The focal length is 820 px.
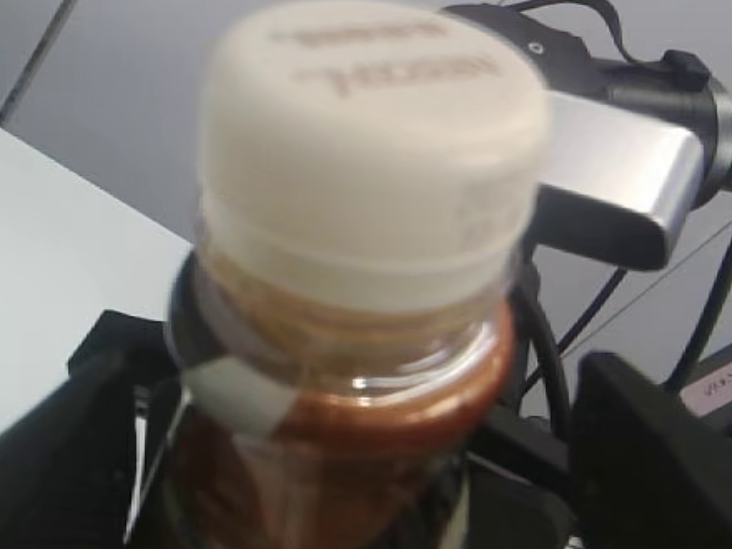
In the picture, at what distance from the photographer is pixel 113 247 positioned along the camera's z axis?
66.7 cm

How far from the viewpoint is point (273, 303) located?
78mm

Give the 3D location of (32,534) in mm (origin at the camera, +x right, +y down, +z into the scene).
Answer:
(-34, 26, 85)

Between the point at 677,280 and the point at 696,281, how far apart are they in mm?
27

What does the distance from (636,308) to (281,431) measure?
4.158 feet

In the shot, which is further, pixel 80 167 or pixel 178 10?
pixel 80 167

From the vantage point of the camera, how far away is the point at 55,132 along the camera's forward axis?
957 mm

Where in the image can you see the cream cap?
(373, 133)

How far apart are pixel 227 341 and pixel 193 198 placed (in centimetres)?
98.8

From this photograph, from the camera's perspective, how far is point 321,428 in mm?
81

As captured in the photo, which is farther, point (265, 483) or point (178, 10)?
point (178, 10)

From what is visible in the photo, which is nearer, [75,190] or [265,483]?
[265,483]

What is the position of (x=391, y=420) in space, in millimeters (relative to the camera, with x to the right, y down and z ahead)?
(2, 14, 82)

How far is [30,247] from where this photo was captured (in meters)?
0.610

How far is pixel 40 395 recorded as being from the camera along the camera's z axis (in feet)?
1.765

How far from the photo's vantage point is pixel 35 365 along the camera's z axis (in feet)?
1.800

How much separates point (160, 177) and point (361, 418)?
0.978 meters

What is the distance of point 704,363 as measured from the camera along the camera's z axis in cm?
49.7
